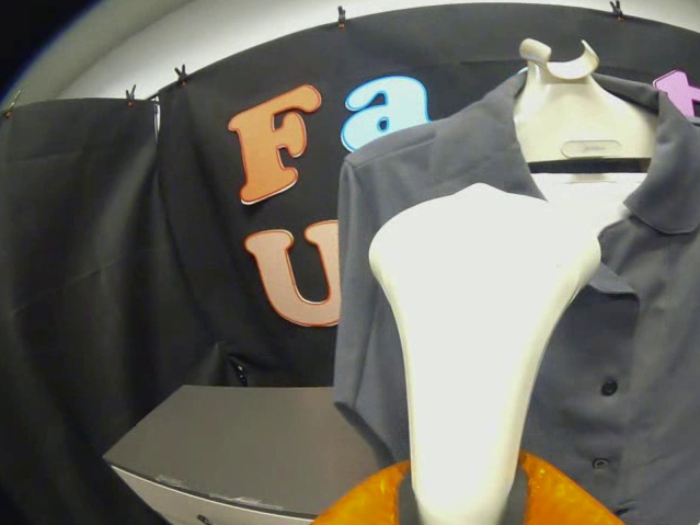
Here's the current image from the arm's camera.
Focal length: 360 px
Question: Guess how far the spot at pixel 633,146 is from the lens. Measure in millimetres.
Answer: 209

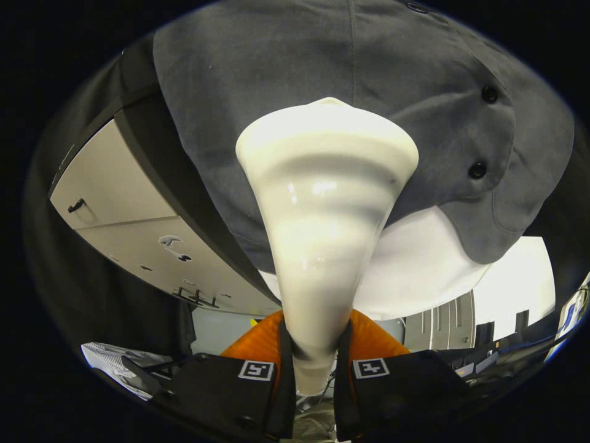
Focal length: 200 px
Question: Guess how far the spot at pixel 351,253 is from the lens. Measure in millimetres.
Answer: 101

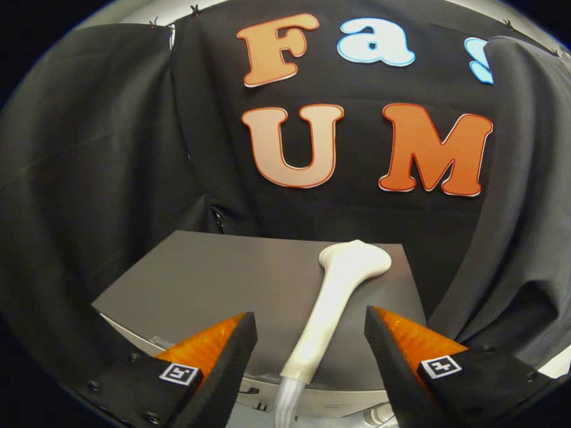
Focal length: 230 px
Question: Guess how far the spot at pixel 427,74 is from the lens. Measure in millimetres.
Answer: 500

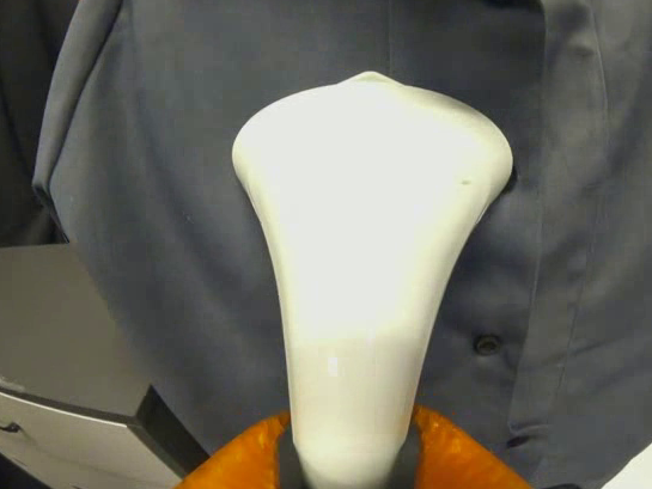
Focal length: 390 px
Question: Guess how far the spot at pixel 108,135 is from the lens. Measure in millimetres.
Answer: 168

